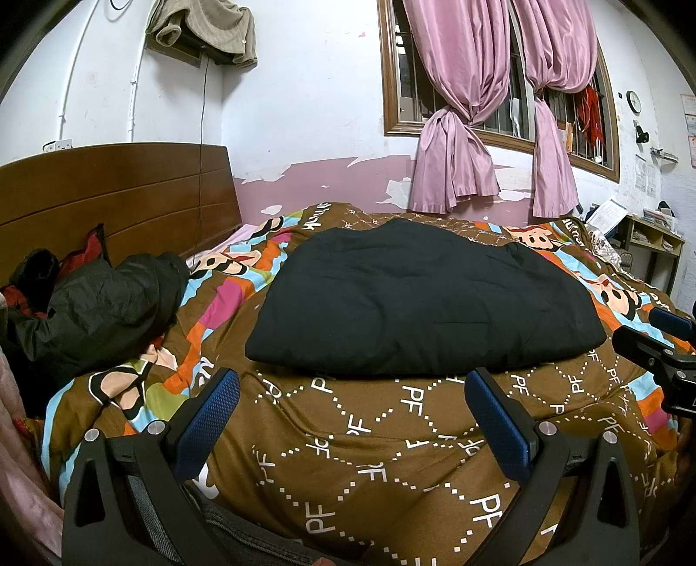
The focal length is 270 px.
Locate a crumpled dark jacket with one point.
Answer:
[105, 305]

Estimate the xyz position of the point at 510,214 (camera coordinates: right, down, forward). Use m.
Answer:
(0.933, -0.459, 1.296)

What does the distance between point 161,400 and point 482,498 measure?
1.317ft

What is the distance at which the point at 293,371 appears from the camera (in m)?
0.30

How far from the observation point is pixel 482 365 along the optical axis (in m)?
0.28

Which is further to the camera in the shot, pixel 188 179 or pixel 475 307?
pixel 188 179

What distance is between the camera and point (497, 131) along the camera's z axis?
1.15 meters

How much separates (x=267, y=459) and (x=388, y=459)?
0.397 feet

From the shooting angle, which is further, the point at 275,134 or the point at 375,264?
the point at 275,134

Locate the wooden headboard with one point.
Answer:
(113, 196)

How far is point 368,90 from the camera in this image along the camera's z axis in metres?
1.09

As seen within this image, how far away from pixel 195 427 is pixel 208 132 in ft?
4.87

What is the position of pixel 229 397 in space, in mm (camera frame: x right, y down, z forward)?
(-50, 43, 96)

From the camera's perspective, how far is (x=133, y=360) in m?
0.33

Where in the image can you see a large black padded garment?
(426, 301)

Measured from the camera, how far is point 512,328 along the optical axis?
0.886 feet

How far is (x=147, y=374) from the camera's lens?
0.33 metres

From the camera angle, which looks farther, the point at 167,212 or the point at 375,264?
the point at 167,212

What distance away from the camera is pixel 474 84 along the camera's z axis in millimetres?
951

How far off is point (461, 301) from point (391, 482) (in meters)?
0.20
